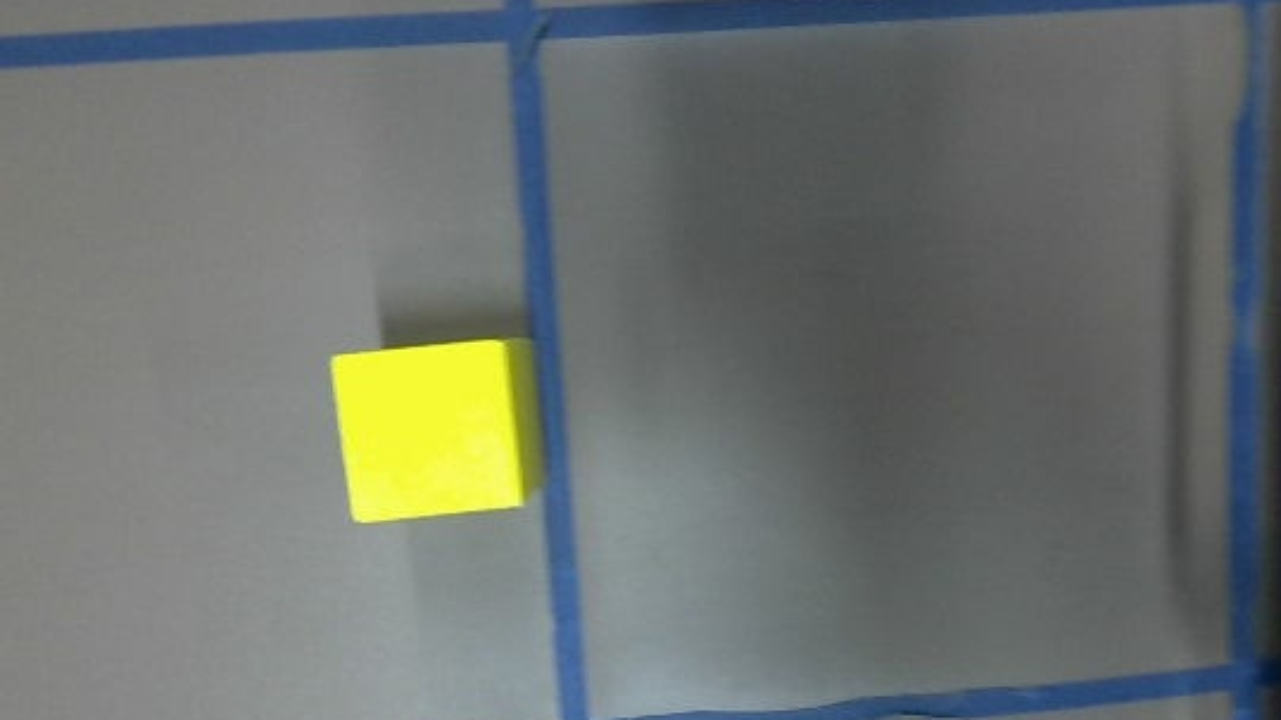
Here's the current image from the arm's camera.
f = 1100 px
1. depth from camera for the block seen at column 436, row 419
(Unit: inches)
12.6 inches
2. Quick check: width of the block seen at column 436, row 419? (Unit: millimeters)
60 millimeters
